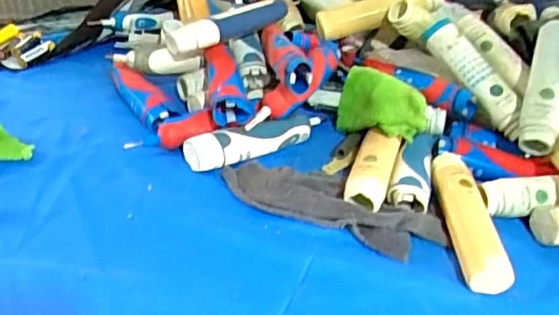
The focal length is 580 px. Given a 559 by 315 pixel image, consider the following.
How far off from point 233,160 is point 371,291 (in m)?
0.170

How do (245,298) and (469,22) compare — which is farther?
(469,22)

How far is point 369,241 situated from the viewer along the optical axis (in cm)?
46.9

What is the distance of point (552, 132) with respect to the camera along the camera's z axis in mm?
522

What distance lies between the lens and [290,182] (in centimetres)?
51.0

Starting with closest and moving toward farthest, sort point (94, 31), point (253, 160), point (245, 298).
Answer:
1. point (245, 298)
2. point (253, 160)
3. point (94, 31)

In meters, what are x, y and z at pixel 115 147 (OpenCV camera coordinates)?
(-0.151, -0.009, 0.526)

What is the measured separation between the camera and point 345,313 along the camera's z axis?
413mm

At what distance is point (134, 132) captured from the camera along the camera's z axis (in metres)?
0.542

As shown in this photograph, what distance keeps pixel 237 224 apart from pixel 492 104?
28.4 cm

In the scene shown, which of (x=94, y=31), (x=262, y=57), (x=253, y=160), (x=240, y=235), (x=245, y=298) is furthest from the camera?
(x=94, y=31)

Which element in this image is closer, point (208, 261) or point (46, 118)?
point (208, 261)

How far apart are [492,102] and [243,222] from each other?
10.94 inches

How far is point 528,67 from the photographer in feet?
1.958

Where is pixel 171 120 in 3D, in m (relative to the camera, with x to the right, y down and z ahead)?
(-0.103, -0.036, 0.547)

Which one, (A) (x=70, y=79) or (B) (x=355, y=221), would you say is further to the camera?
(A) (x=70, y=79)

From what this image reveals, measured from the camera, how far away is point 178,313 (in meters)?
0.394

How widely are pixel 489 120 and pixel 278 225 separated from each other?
250mm

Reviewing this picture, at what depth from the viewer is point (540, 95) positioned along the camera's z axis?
54.3cm

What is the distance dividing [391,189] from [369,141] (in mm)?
64

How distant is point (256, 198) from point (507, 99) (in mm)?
265

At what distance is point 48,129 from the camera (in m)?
0.535

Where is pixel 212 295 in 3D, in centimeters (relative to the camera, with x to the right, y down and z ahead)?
(-4.7, 9.8, 41.1)
